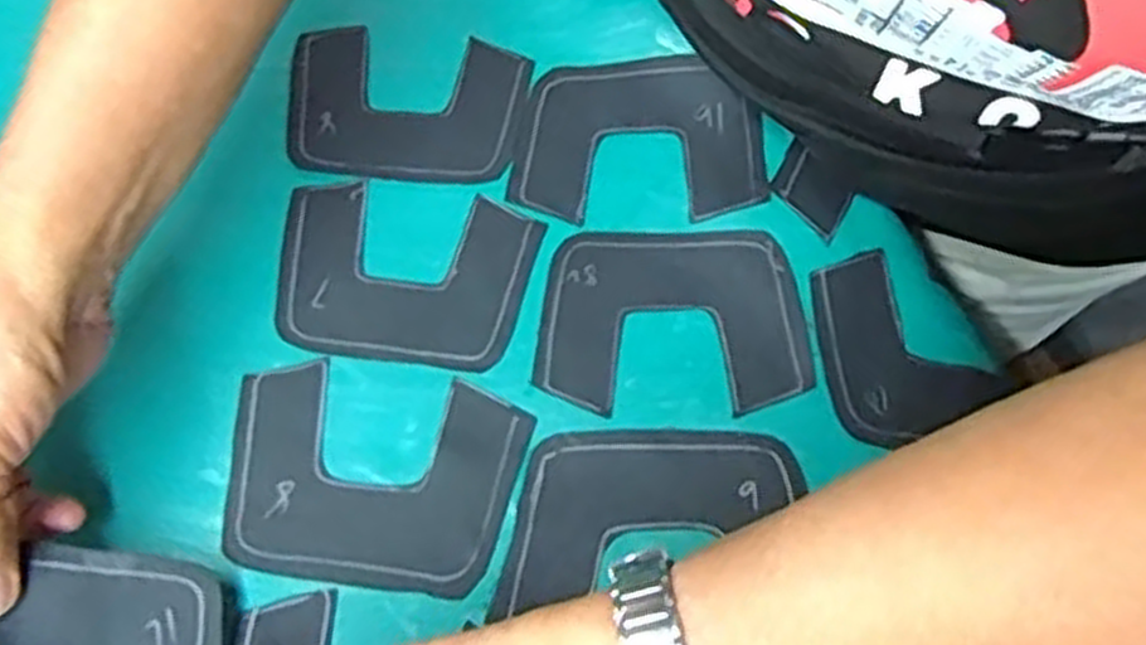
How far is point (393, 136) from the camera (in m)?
0.44
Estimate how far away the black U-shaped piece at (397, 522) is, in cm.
36.6
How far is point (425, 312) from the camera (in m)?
0.40
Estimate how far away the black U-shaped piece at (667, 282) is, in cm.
39.9
